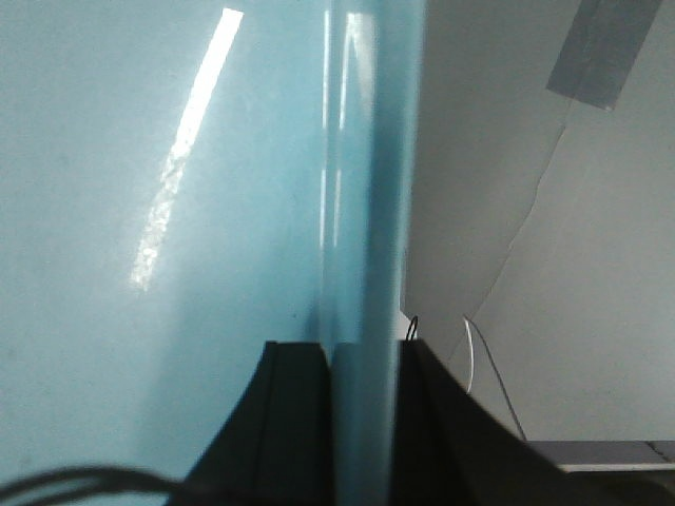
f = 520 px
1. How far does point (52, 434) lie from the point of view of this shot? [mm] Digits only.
180
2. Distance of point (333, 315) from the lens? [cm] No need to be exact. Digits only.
15
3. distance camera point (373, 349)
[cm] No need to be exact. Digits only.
9
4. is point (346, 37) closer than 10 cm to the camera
Nope.
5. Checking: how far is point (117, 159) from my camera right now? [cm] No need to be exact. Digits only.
16
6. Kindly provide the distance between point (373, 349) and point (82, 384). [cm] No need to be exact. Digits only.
13
